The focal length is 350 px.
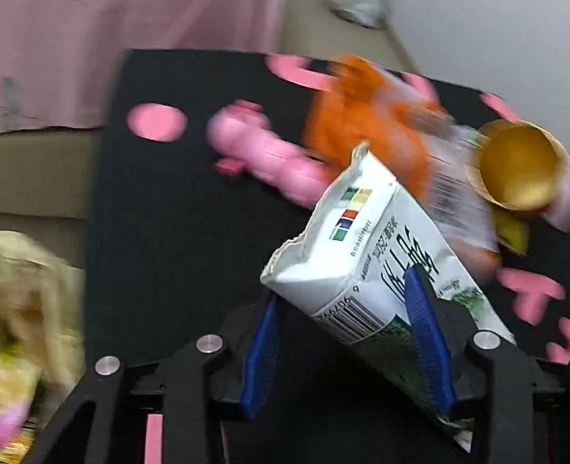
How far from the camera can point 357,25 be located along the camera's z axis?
4.967 ft

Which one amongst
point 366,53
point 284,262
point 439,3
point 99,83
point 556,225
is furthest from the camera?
point 366,53

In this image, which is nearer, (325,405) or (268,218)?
(325,405)

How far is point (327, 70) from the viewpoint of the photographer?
0.345m

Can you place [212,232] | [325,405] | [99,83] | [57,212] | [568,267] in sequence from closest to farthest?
[325,405], [212,232], [568,267], [99,83], [57,212]

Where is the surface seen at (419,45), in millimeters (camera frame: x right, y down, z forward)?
(547, -781, 1235)

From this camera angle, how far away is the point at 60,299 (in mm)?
160

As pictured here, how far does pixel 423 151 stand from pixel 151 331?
0.192 meters

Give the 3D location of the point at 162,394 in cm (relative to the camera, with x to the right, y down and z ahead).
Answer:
(-2.9, 3.7, 7.0)

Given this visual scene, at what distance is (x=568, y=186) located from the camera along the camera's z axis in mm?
262

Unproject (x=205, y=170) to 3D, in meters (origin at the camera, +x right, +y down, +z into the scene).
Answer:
(-0.054, -0.040, 0.229)

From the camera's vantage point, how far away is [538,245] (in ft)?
0.861

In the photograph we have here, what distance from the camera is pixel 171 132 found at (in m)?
0.243

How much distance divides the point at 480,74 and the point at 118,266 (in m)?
1.127

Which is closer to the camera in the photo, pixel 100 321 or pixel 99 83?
pixel 100 321

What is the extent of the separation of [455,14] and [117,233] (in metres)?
1.301

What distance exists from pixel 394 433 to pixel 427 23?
58.14 inches

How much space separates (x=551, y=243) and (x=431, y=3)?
4.273 ft

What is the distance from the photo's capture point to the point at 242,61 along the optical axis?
12.67 inches

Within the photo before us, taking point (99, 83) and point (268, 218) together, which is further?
point (99, 83)

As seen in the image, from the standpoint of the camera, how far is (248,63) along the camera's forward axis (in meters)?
0.320

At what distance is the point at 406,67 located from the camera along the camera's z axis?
134.1 cm

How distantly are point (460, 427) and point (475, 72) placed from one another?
111.0 centimetres
